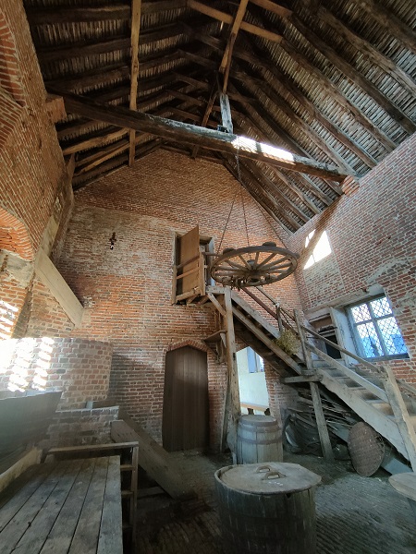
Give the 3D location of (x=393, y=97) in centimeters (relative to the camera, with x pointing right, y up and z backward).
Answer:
(408, 395, -536)

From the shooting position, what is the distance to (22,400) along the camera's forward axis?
238 cm

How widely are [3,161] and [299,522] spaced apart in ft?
17.3

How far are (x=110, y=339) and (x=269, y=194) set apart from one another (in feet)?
23.7

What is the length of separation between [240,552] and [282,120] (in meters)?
9.09

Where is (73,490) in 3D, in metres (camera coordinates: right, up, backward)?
(-1.12, -1.78, -2.03)

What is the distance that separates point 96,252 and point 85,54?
160 inches

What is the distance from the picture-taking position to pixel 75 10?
387cm

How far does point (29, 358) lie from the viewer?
3.51m

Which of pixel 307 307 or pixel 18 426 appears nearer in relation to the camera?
pixel 18 426

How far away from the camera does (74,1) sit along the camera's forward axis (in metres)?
3.91

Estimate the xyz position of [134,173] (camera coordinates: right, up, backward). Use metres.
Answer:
(-2.44, 3.45, -8.08)

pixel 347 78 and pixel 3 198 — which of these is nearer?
pixel 3 198

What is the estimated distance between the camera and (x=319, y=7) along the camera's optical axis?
511 cm

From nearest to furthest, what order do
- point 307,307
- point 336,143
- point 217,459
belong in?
1. point 217,459
2. point 336,143
3. point 307,307

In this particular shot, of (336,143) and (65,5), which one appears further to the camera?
(336,143)

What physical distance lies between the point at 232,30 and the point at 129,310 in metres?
6.93

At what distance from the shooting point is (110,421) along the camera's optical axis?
3277 mm

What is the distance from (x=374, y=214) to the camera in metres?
6.06

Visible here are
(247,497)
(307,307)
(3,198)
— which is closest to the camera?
(247,497)

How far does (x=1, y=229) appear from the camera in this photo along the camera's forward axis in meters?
3.93

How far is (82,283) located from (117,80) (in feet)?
15.4

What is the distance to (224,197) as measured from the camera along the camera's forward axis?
9.11 metres
